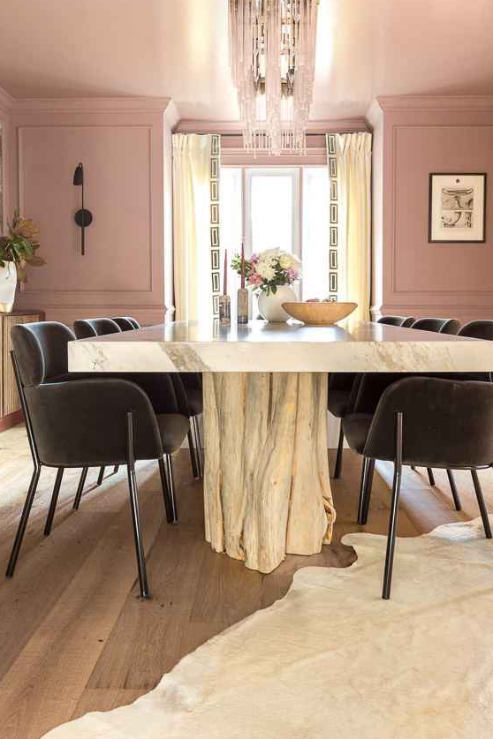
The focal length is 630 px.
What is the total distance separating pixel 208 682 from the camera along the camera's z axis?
145cm

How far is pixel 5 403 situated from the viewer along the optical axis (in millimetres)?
4554

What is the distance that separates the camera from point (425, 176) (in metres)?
5.31

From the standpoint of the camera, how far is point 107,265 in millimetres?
5460

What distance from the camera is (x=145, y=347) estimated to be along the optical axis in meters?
1.66

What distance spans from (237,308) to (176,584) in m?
1.60

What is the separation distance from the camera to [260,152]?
5.83m

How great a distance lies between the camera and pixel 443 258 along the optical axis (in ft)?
17.7

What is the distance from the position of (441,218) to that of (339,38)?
1.93 meters

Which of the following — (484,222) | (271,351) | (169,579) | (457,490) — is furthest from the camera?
(484,222)

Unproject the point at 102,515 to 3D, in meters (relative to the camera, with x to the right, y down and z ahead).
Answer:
(-0.61, 0.61, 2.72)

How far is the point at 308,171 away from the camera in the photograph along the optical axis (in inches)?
235

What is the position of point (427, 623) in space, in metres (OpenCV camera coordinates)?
(0.47, 0.66, 1.69)

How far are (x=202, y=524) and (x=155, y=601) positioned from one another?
71 cm

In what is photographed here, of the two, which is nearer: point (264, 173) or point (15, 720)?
point (15, 720)

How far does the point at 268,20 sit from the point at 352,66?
74.7 inches

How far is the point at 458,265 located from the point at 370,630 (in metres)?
4.32

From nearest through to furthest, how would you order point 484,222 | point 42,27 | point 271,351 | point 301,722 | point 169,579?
point 301,722
point 271,351
point 169,579
point 42,27
point 484,222

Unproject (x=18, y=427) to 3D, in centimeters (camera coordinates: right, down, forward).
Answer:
(-174, 44, 487)

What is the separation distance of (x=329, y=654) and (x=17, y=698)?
27.8 inches

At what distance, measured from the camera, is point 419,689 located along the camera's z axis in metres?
1.41

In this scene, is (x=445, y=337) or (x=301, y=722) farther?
(x=445, y=337)

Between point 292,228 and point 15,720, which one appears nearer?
point 15,720
